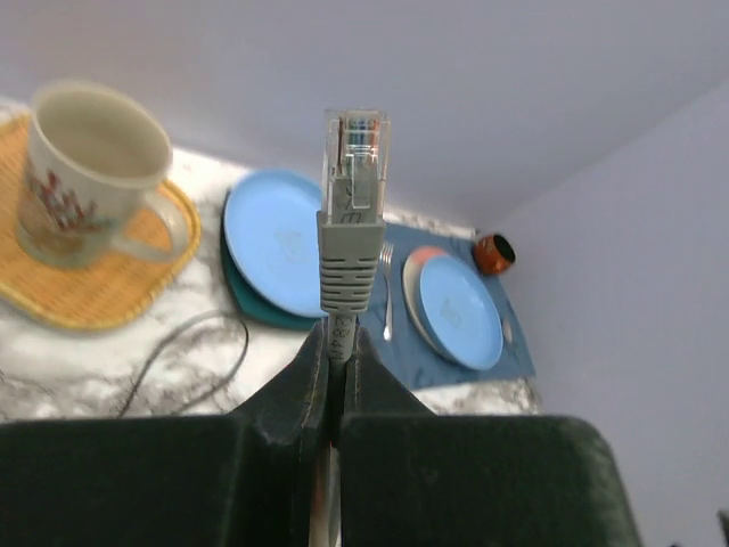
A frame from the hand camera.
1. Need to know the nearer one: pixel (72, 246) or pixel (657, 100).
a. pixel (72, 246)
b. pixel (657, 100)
a
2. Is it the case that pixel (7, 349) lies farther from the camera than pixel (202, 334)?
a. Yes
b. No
b
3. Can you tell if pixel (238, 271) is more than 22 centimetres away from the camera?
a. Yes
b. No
a
